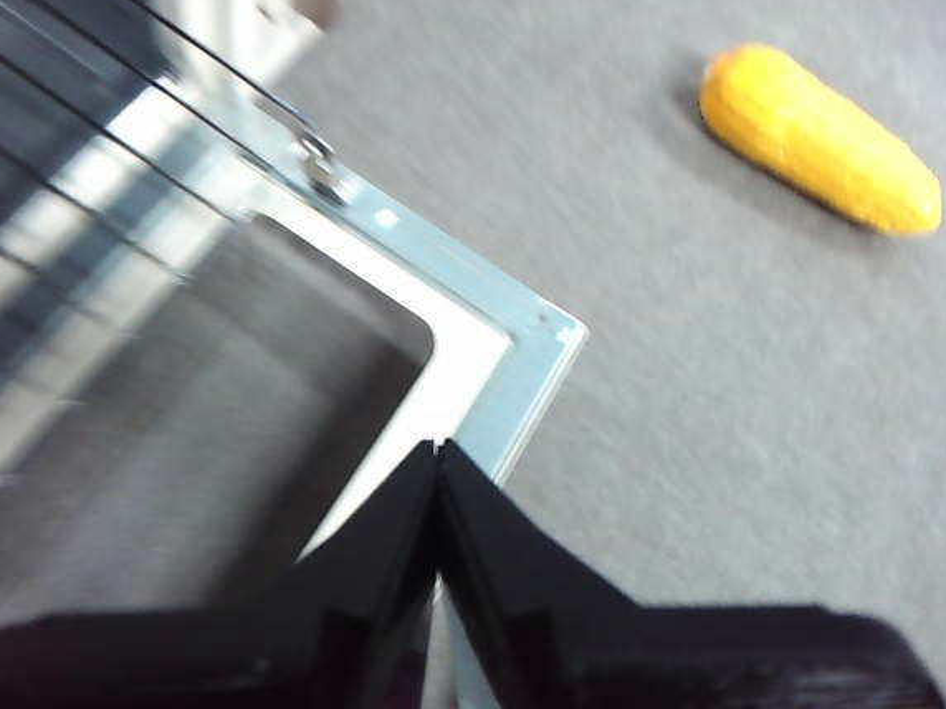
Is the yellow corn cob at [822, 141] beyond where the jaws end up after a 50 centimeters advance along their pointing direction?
no

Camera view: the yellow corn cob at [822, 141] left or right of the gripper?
Easy: right.

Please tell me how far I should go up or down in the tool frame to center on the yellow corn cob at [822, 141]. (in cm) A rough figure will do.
Approximately 2 centimeters up.

